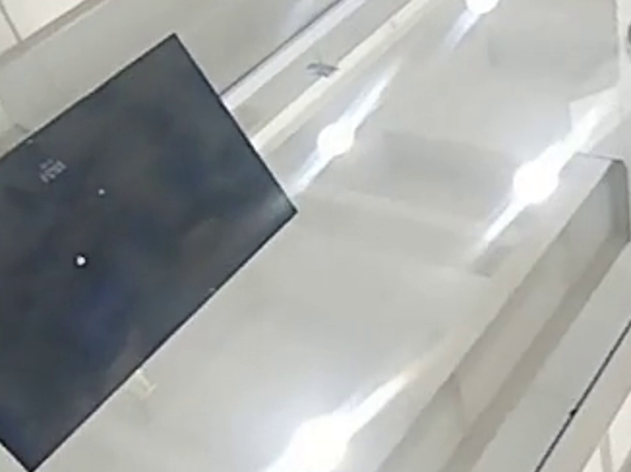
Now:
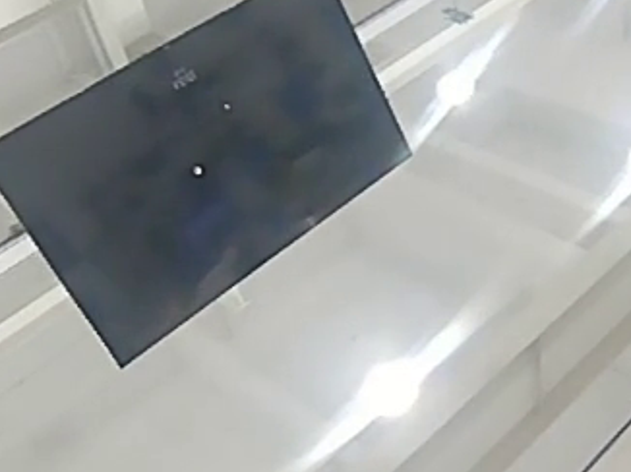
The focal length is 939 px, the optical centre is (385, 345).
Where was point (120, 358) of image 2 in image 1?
[29, 463]
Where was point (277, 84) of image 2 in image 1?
[156, 160]
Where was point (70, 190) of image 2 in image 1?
out of view
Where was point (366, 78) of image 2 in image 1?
[239, 142]
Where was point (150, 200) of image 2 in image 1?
[37, 296]
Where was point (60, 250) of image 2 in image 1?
out of view
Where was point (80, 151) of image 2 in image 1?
out of view
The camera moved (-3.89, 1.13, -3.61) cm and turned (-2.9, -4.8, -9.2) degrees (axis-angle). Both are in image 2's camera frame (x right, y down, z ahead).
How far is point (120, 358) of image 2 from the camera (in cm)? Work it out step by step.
In image 1: (29, 463)
Lens distortion: too large to triangulate
Estimated depth ≈ 301.6 cm
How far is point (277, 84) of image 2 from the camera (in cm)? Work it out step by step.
In image 1: (156, 160)
Lens distortion: small
Without the rotation = (156, 160) rotated by (2.9, 4.8, 9.2) degrees = (271, 85)
Disparity in x = 271 - 277 = -6 px, too small to triangulate
Estimated depth ≈ 320.8 cm
